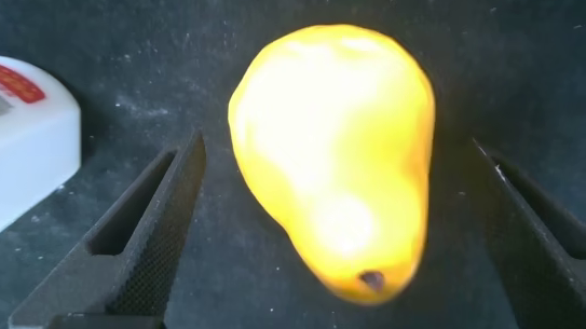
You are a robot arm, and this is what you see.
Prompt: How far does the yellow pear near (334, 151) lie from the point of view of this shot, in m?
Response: About 0.082 metres

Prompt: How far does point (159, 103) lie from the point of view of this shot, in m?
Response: About 0.145 metres

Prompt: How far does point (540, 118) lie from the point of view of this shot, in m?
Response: About 0.141 metres

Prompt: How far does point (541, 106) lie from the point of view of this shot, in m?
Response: About 0.139 metres

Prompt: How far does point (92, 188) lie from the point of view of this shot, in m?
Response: About 0.164 metres

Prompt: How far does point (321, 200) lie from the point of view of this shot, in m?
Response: About 0.081 metres

